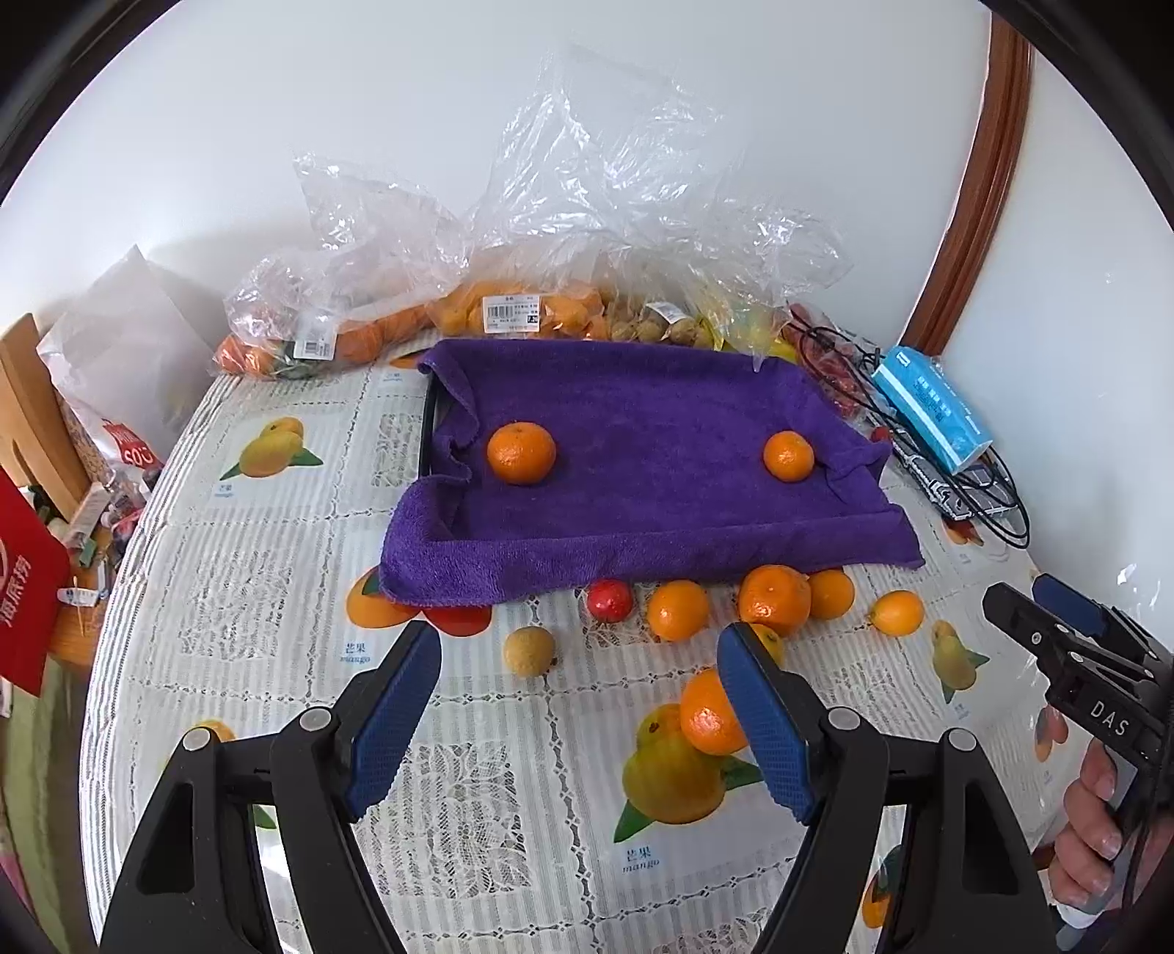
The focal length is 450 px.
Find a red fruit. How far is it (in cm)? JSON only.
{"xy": [609, 597], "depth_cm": 22.7}
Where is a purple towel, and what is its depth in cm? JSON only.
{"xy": [658, 485], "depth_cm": 30.6}
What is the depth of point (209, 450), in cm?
27.2
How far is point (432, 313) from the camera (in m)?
0.39
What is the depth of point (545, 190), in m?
0.24
